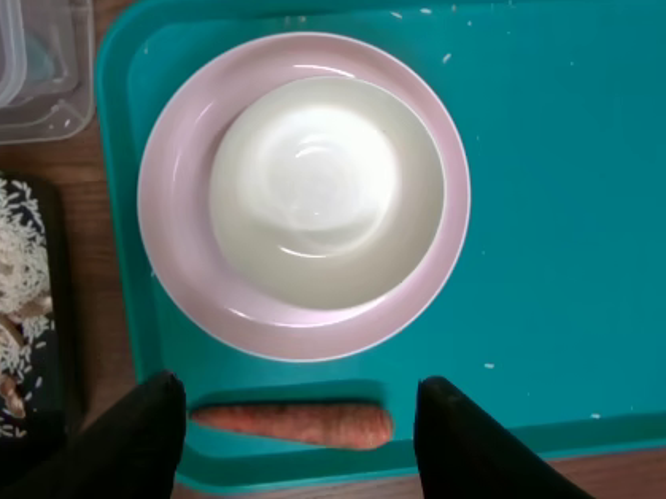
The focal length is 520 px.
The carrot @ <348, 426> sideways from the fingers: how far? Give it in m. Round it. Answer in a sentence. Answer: To line the gripper up with the carrot @ <348, 426>, it needs to move 0.03 metres to the right.
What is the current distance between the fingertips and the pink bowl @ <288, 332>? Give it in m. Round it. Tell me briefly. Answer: Distance from the fingertips to the pink bowl @ <288, 332>: 0.22 metres.
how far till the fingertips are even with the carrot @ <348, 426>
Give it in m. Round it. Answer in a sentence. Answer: Along the tool axis, the carrot @ <348, 426> sits beyond the tool tip by 0.15 metres.
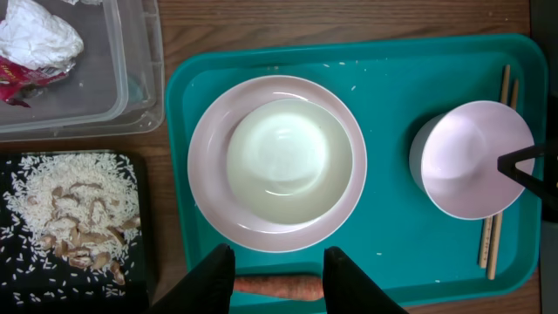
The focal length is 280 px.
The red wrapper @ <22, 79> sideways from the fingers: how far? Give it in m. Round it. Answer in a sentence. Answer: To line the gripper up with the red wrapper @ <22, 79>, it needs to move 0.23 metres to the left.
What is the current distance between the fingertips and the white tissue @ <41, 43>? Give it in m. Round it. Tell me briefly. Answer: Distance from the fingertips to the white tissue @ <41, 43>: 0.30 metres.
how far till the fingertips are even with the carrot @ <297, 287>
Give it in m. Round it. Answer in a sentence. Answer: Along the tool axis, the carrot @ <297, 287> sits beyond the tool tip by 0.15 metres.
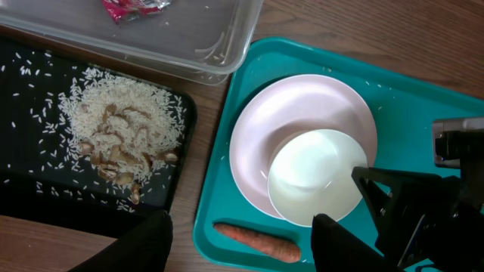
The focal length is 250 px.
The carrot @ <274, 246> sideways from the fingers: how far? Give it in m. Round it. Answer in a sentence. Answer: To line the gripper up with the carrot @ <274, 246>, it needs to move 0.04 metres to the right.
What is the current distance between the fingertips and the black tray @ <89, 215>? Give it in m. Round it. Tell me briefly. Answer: Distance from the fingertips to the black tray @ <89, 215>: 0.30 metres.
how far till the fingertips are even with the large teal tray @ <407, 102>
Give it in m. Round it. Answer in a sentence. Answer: Along the tool axis, the large teal tray @ <407, 102> sits beyond the tool tip by 0.24 metres.
